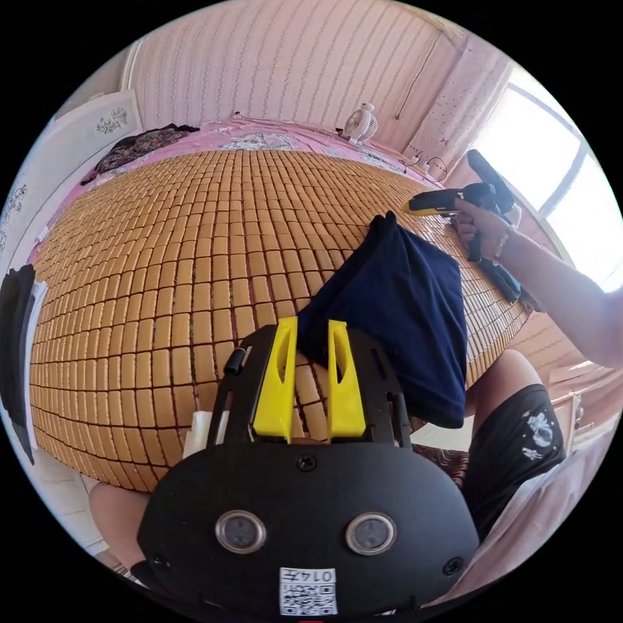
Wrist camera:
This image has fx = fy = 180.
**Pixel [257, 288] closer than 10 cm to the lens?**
No

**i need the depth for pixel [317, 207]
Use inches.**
13.2 in.

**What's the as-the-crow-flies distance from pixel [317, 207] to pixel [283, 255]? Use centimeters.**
About 16.8 cm apart.

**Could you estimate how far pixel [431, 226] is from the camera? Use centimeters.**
About 44.9 cm.

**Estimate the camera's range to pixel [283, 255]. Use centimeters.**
Estimated at 24.3 cm.

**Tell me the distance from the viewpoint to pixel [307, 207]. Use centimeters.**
It's about 32.5 cm away.

